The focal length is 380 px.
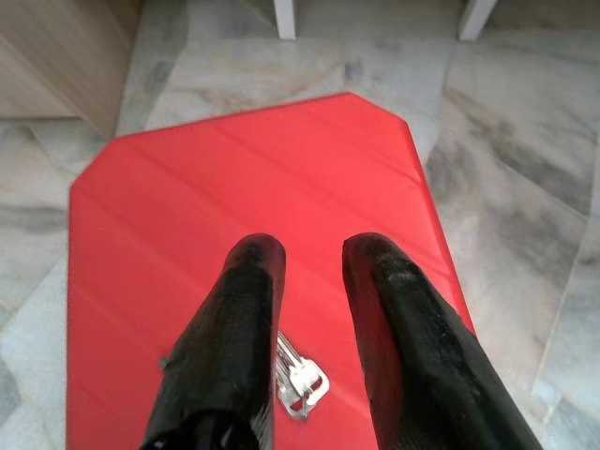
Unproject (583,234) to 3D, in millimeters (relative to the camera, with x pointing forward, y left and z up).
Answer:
(696, -527, -26)

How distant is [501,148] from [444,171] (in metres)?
0.13

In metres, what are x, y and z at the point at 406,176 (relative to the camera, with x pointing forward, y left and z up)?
(0.268, -0.076, 0.031)

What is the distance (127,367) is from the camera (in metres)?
0.24

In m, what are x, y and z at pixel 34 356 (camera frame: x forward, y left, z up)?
(0.683, 0.480, -0.246)

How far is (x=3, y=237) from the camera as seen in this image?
30.06 inches

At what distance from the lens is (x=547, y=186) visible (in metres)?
0.73

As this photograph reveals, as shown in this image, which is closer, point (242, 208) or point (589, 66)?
point (242, 208)

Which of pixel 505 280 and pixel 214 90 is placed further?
pixel 214 90

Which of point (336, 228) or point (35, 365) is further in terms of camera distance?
point (35, 365)

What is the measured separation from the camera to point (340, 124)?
28.4 centimetres

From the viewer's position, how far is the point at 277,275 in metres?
0.08

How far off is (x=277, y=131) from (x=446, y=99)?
64.1 cm

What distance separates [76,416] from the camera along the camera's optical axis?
231mm

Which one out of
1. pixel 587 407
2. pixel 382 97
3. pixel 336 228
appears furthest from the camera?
pixel 382 97

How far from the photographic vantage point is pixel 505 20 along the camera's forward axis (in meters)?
0.86

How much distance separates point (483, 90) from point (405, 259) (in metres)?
0.87

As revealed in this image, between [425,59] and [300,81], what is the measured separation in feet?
0.92

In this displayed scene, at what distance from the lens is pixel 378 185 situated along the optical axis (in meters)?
0.27

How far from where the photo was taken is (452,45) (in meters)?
0.84

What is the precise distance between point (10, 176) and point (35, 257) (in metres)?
0.21

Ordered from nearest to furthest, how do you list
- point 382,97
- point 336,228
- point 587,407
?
point 336,228 < point 587,407 < point 382,97

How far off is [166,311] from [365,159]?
0.17 meters
